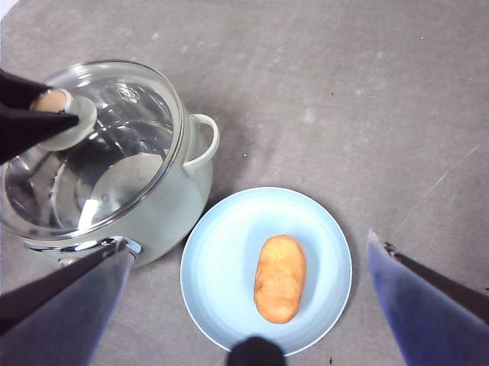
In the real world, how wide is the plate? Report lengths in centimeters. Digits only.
19.9
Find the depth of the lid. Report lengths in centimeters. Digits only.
47.7
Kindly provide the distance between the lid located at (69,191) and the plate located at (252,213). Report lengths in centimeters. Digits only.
25.6
